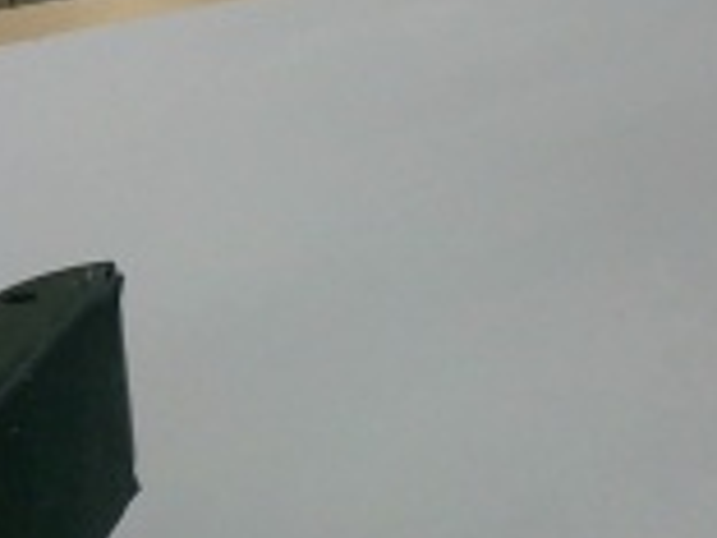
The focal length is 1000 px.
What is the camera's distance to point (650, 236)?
363 millimetres

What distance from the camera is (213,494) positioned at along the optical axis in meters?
0.25

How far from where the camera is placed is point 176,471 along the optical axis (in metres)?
0.26

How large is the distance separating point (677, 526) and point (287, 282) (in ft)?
0.47

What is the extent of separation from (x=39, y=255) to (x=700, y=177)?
0.843ft

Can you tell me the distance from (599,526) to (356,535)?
6.2cm

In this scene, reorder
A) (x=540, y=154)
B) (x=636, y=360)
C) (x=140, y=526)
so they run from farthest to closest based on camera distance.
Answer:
(x=540, y=154) → (x=636, y=360) → (x=140, y=526)

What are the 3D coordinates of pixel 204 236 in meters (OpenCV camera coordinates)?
(-0.052, -0.011, 0.347)

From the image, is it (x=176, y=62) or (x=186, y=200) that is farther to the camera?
(x=176, y=62)

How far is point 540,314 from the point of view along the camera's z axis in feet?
1.06

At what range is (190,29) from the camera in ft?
1.62

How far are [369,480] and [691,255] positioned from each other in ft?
0.53

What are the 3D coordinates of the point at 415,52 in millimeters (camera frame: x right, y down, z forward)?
(29, -107, 491)

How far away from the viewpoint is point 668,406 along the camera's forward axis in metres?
0.29

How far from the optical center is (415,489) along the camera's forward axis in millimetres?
258

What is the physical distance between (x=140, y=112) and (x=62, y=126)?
32mm

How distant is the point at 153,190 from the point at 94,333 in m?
0.29

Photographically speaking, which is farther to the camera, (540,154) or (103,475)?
(540,154)

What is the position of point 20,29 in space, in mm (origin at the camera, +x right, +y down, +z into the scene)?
(-178, -127, 539)

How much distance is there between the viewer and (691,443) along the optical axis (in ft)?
0.91

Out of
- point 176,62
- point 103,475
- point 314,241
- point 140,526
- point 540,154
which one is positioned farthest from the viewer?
point 176,62

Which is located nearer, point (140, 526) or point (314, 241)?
point (140, 526)

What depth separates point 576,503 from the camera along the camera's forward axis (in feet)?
0.84
